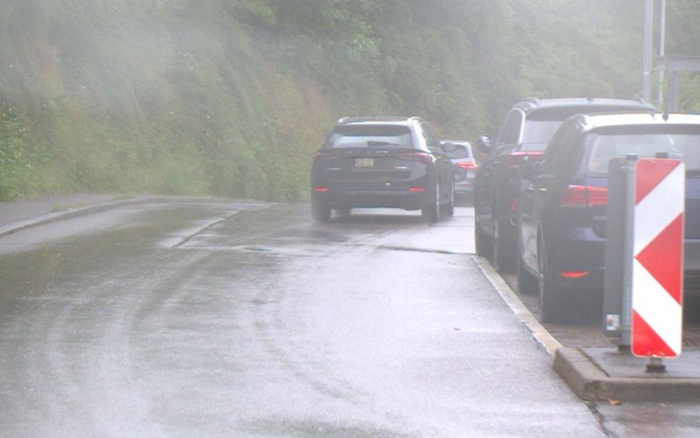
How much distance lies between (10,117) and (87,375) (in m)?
26.1

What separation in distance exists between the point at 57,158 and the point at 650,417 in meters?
28.6

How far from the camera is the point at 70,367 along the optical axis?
46.8ft

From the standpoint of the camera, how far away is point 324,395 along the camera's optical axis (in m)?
12.7

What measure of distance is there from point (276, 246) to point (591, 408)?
70.5 inches

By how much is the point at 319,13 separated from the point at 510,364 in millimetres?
61997

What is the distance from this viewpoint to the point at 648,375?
1254 centimetres

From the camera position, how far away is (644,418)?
41.1ft

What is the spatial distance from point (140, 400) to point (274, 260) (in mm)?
989

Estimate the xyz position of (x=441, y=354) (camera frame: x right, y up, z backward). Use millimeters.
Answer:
(464, -686, -12587)

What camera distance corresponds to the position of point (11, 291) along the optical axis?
136ft

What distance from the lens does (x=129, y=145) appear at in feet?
161

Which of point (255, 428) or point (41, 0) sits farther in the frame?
point (41, 0)

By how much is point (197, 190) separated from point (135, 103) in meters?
4.31

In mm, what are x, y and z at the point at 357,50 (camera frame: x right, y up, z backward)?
(228, 5436, -79843)

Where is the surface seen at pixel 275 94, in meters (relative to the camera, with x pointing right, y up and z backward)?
(-2.11, 3.50, -69.92)

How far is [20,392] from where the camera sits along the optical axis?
12919 mm

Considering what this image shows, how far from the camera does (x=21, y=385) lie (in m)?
13.3

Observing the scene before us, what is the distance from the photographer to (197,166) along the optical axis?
55.6m
